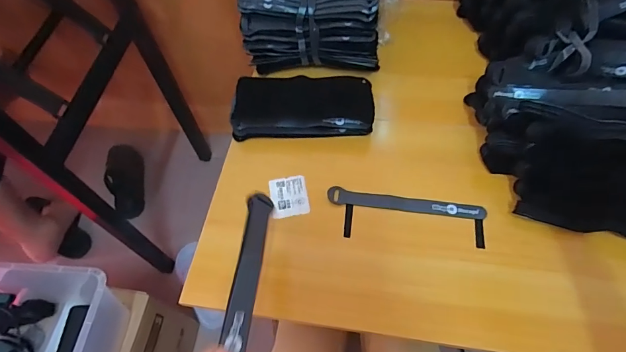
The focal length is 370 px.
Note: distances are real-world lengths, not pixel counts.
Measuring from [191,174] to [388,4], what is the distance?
76.8cm

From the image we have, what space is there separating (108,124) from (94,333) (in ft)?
2.541

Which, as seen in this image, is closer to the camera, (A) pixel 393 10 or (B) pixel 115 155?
(A) pixel 393 10

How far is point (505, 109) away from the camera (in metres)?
0.472

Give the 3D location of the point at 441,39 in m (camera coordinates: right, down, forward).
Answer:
(0.219, -0.233, 0.635)

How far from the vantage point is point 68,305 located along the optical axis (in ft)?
2.159

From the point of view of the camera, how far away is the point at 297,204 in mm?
493

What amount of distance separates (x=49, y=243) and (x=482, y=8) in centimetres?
109.5

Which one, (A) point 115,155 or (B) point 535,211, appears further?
(A) point 115,155

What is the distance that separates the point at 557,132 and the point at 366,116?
0.232m

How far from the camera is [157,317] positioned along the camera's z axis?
0.701 m

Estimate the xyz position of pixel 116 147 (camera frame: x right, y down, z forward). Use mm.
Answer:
(-595, -85, 1132)

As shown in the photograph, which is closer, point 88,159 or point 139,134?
point 88,159

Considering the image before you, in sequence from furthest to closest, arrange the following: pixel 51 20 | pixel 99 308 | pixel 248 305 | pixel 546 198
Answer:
pixel 51 20
pixel 99 308
pixel 546 198
pixel 248 305

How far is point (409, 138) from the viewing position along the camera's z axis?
0.575 metres

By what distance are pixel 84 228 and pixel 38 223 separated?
0.464ft

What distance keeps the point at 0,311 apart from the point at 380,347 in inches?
24.27

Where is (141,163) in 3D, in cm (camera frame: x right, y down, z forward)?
(-52.1, -3.9, 113.5)

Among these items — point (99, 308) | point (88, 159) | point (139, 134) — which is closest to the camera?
point (99, 308)

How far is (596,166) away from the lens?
427 mm

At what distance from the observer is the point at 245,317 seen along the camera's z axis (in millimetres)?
300

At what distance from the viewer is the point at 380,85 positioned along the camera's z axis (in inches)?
23.88

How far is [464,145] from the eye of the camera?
21.48 inches
